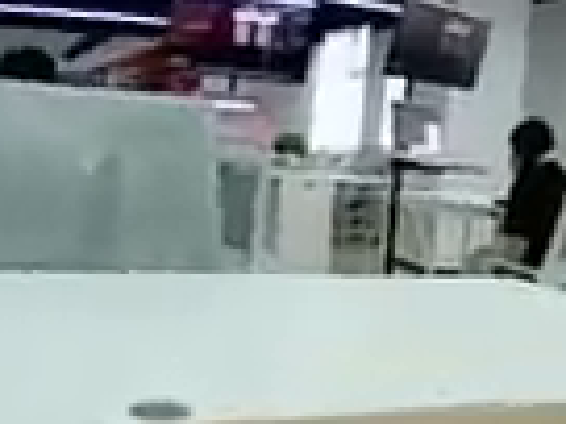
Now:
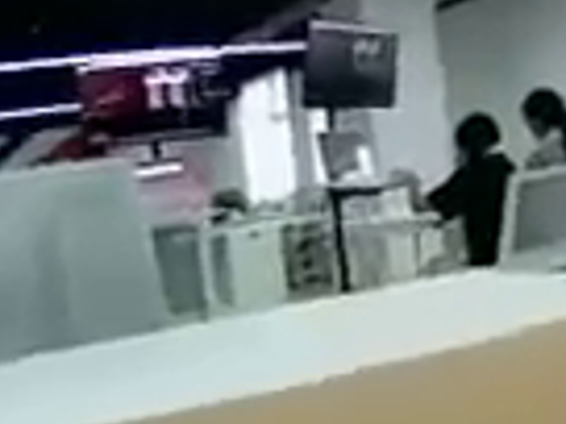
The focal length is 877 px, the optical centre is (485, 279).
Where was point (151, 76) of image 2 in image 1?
[242, 12]
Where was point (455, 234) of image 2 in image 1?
[505, 228]
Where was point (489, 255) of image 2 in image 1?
[536, 257]
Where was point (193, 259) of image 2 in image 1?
[249, 196]
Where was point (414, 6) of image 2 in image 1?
out of view
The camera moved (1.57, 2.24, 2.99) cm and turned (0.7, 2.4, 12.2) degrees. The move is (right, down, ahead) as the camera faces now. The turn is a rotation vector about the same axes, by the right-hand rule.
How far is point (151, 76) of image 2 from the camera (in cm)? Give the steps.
Match in image 1: (242, 12)
Lens distortion: too large to triangulate
Depth by eye ≈ 345.2 cm
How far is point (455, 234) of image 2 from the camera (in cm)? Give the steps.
Match in image 1: (505, 228)
Lens distortion: small
Corrected for the turn = (505, 228) rotated by (-0.7, -2.4, -12.2) degrees = (458, 239)
Parallax in y = 239 - 234 = 5 px, too small to triangulate
Depth by eye ≈ 356.5 cm
